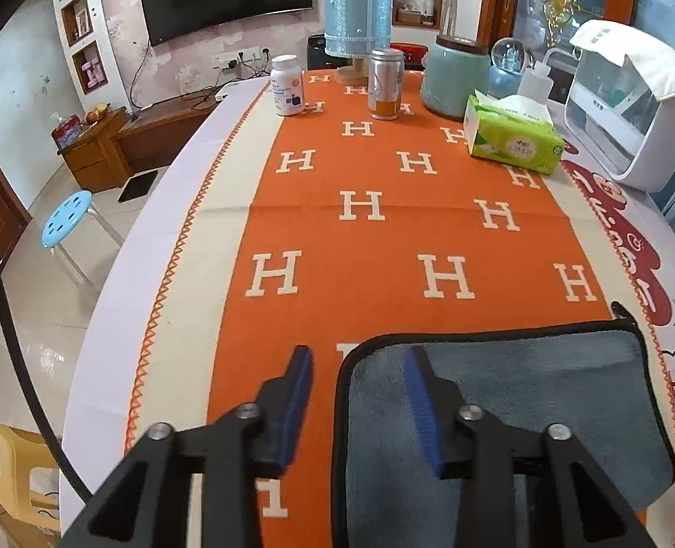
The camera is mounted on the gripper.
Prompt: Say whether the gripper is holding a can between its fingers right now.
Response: No, the fingers are empty.

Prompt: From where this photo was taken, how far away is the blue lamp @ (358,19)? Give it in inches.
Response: 15.9

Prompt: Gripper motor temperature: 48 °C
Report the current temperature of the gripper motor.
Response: The gripper motor is at 48 °C.

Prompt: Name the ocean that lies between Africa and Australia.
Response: The Indian Ocean lies between Africa and Australia.

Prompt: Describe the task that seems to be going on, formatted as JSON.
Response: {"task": "possibly handling or folding the grey cloth on the table", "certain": false}

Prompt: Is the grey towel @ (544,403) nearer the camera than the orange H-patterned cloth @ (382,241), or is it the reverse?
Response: grey towel

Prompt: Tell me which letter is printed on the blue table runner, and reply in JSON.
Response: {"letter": "H", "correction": "The table runner is orange, not blue."}

